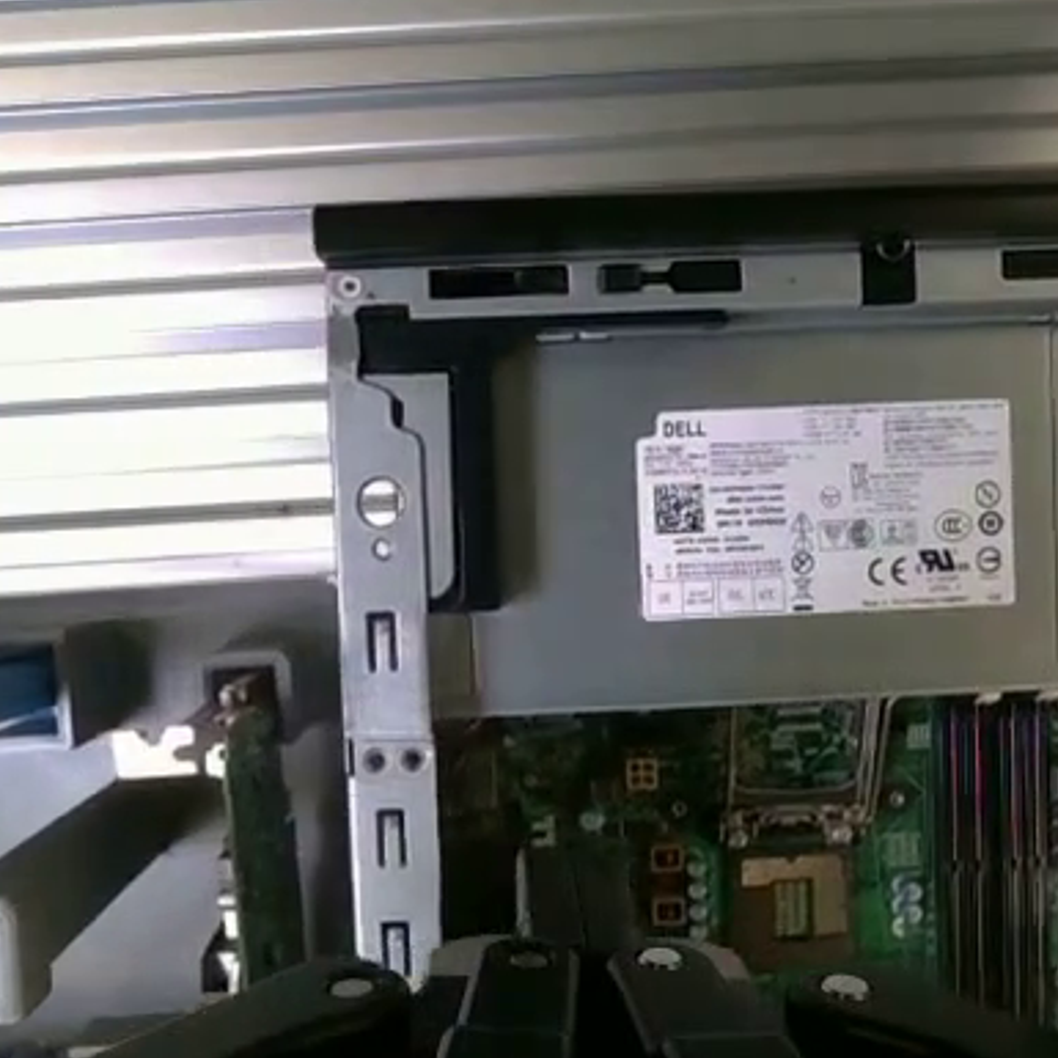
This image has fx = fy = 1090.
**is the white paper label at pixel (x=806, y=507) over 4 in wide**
no

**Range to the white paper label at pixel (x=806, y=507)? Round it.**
22 cm

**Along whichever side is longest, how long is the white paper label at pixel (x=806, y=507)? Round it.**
8 cm

